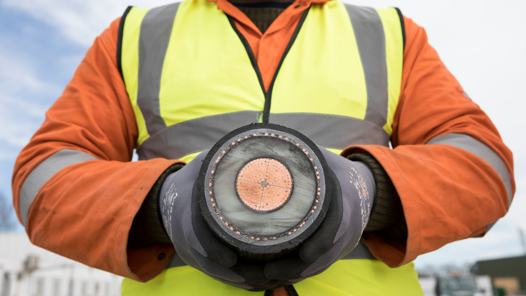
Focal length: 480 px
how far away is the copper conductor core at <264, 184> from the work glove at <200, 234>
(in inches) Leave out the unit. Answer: 3.6
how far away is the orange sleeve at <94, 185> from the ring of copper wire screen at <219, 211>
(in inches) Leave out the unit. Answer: 9.6
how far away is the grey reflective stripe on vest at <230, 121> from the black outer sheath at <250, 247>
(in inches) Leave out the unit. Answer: 13.2
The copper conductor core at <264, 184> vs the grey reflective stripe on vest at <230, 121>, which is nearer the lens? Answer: copper conductor core
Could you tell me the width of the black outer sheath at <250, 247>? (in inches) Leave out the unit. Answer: 5.8
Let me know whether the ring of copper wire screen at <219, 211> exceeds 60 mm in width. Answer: Yep
